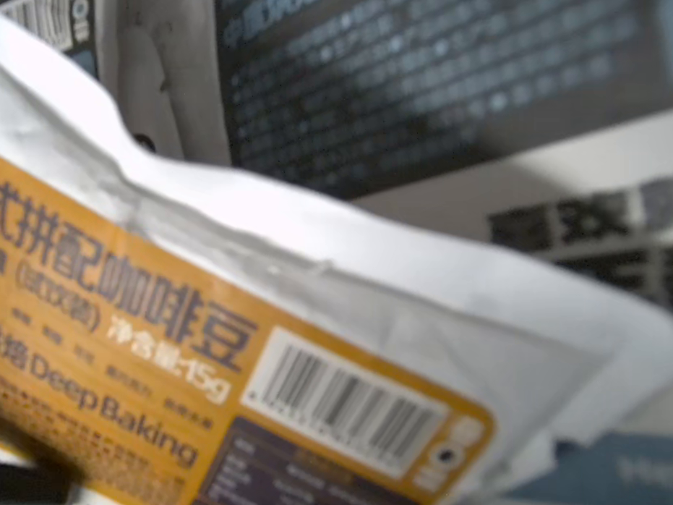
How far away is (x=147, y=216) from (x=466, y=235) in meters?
0.047

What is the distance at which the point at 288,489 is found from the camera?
3.01 inches

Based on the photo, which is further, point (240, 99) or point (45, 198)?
point (240, 99)

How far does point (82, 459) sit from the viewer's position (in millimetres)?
80

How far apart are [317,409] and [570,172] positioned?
0.044 m

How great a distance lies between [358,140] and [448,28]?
18 millimetres

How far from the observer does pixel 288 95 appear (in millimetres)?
89

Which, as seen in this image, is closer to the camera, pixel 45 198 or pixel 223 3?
pixel 45 198

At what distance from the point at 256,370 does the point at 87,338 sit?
28 mm

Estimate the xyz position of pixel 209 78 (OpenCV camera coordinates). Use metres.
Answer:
(-0.025, -0.031, 0.094)

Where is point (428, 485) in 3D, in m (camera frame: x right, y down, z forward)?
(0.013, 0.032, 0.075)

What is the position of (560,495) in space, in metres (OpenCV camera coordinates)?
(0.030, 0.032, 0.076)

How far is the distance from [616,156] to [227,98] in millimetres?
59

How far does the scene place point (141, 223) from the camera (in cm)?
6.6

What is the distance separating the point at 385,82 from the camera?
8.4 cm

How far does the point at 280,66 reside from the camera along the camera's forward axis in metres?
0.090

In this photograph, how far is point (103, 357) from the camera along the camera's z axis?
71mm

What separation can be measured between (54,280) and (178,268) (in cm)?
2.1

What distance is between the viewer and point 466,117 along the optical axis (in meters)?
0.080

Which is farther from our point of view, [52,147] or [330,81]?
[330,81]

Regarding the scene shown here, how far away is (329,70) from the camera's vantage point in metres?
0.086
